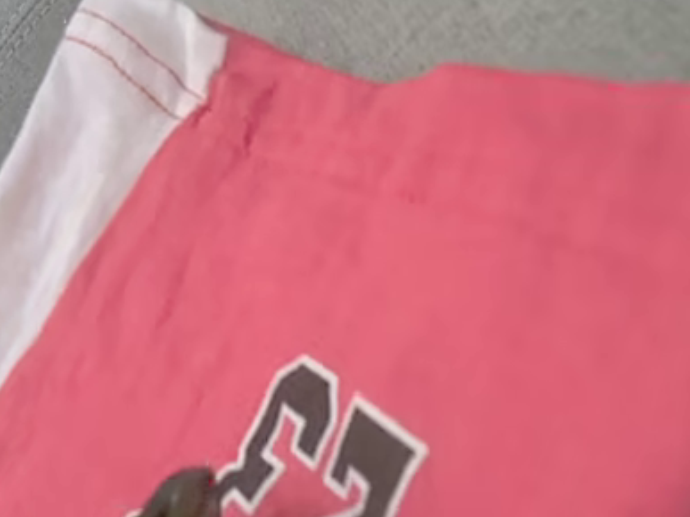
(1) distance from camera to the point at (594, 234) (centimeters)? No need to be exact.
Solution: About 9 centimeters
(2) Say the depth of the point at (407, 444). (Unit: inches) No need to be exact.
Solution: About 4 inches
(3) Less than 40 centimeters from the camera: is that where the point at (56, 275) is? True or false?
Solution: True
